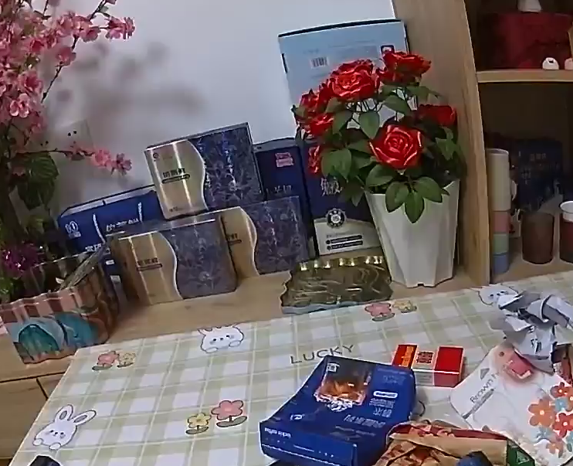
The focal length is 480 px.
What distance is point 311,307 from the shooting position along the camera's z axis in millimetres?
842

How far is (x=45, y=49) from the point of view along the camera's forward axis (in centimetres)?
77.8

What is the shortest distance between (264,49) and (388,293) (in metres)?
0.61

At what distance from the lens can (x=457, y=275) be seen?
873mm

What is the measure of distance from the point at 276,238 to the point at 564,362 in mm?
667

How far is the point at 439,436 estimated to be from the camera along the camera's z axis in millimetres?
360

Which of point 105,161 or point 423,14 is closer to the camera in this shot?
point 423,14

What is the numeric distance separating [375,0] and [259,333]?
0.80 m

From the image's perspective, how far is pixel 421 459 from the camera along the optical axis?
0.37 m

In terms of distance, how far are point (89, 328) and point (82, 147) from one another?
0.43 meters

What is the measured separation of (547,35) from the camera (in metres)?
0.84

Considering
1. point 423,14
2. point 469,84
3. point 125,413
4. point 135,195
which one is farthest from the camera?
point 135,195

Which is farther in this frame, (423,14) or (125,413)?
(423,14)

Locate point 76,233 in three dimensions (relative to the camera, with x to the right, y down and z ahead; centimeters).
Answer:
(-50.0, -1.2, 106.9)

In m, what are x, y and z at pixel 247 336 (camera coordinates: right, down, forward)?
(-0.062, 0.165, 0.748)

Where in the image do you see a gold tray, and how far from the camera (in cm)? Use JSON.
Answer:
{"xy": [337, 283], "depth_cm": 93.7}

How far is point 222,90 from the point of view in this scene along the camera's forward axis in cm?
107.3

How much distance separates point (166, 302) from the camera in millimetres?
1008
